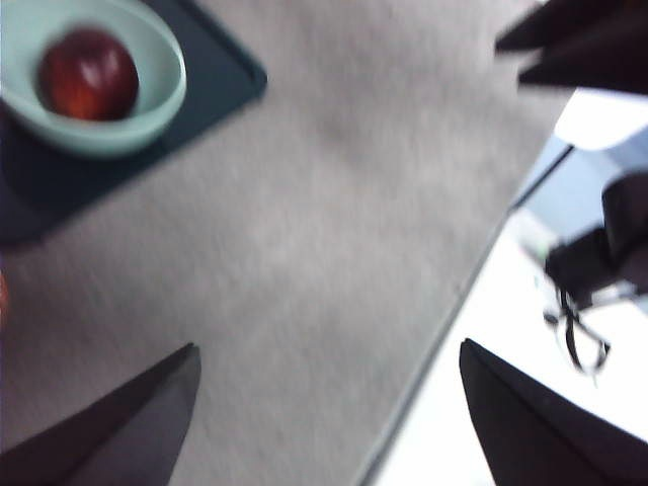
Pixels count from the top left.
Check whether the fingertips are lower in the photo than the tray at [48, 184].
yes
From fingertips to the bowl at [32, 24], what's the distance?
339 millimetres
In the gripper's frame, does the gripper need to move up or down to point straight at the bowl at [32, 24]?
up
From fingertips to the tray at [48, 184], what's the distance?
274 millimetres
